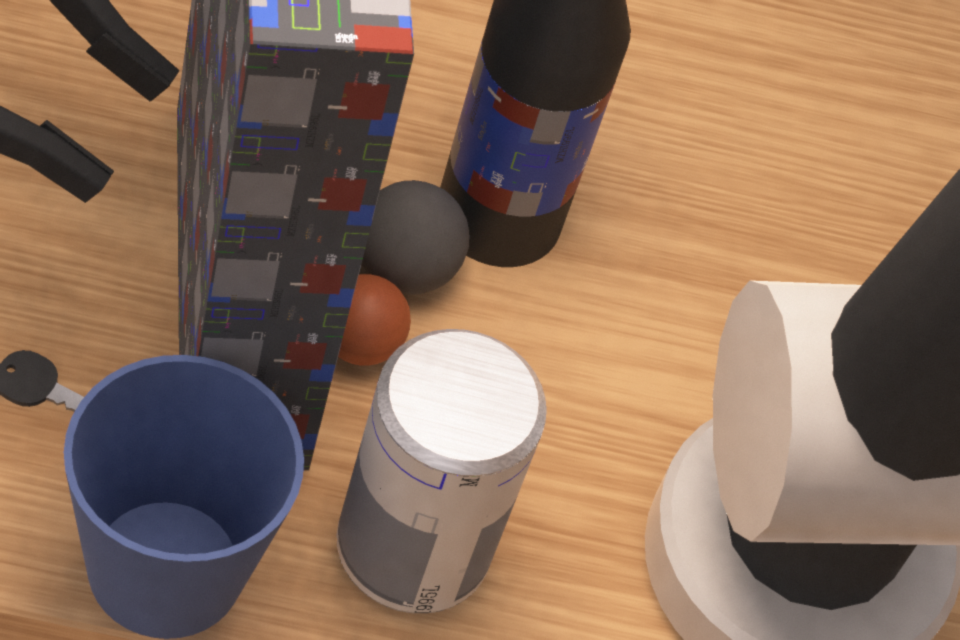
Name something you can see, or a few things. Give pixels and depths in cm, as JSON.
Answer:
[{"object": "cup", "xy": [178, 488], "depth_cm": 101.5}]

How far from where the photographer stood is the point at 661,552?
1028 mm

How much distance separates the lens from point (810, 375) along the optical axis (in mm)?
906

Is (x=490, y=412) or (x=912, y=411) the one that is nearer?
(x=912, y=411)

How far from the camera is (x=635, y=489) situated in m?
1.073

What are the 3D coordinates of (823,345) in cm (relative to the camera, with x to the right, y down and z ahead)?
(12.8, 0.9, 91.3)

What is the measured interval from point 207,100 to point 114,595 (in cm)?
19.9

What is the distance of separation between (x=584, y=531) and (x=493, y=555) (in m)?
0.058

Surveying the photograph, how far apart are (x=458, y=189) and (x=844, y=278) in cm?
19.5

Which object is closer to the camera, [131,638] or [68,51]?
[131,638]

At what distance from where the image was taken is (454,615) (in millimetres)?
1022

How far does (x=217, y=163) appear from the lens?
916 millimetres

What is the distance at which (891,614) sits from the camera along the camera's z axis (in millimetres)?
1020

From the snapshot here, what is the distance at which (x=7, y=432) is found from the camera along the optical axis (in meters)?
1.031

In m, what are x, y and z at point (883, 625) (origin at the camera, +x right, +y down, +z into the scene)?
(0.167, 0.127, 1.016)

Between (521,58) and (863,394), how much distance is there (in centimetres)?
22.1

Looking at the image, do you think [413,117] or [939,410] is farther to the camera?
[413,117]

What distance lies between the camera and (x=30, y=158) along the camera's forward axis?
984mm
